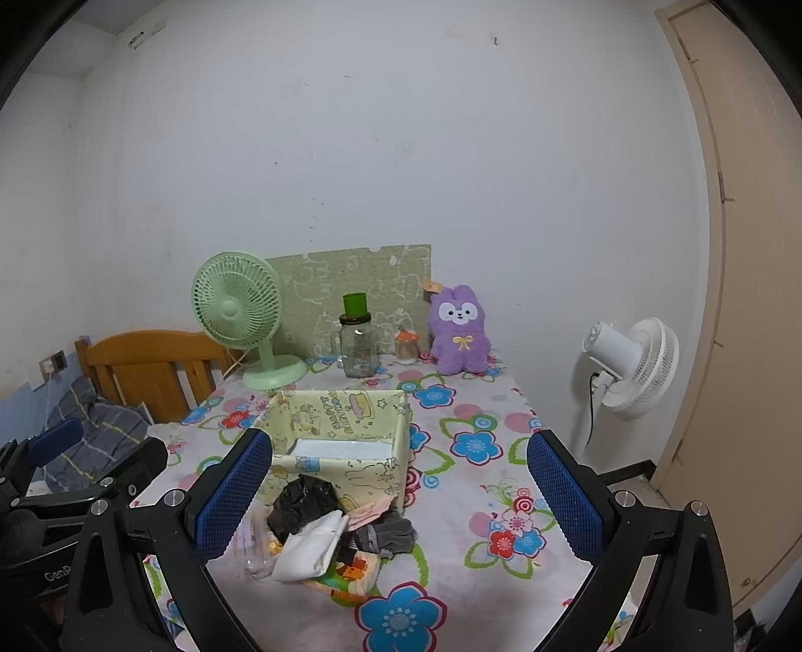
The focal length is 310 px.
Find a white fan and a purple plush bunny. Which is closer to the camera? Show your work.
White fan: at (639, 360), depth ≈ 60.9 cm
Purple plush bunny: at (455, 322), depth ≈ 68.7 cm
Comparison: 60.9 < 68.7
Closer to the camera: white fan
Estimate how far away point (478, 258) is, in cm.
74.4
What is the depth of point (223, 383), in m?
0.70
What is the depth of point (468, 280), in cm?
76.5
